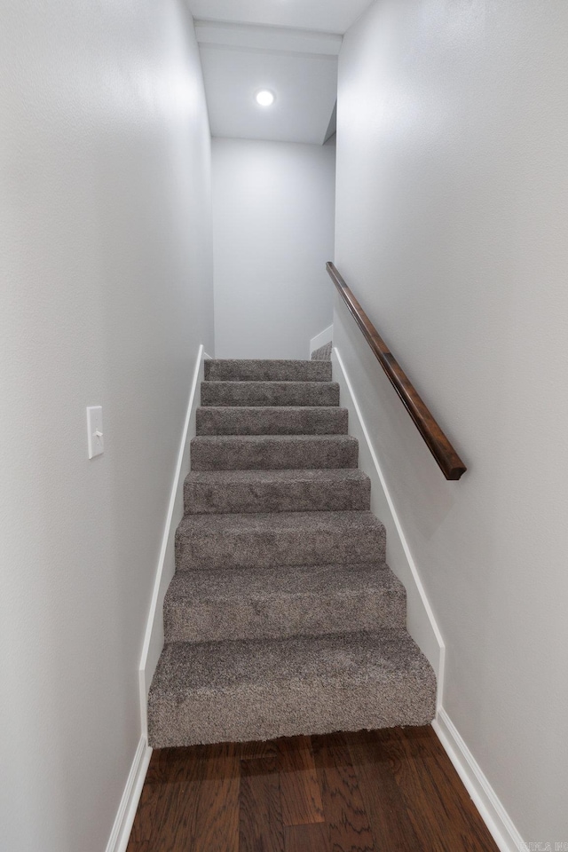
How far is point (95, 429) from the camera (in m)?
0.925
